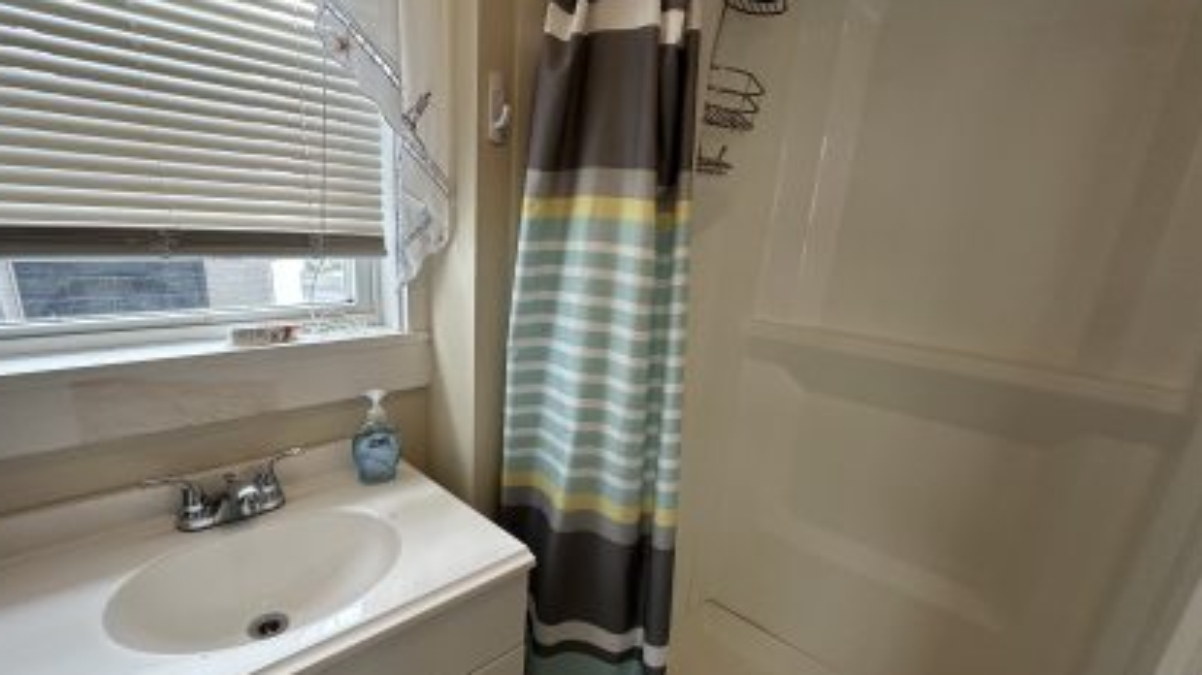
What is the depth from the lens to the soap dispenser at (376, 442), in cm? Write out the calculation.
Edges: (371, 389), (376, 484)
Physical size parallel to the image plane ≈ 17.0 cm
Size in the image = √((376 - 371)² + (484 - 389)²) = 95 px
Focal length ≈ 560 px
Depth = focal length · physical size / size in the image = 560 · 17.0 / 95 = 100.2 cm
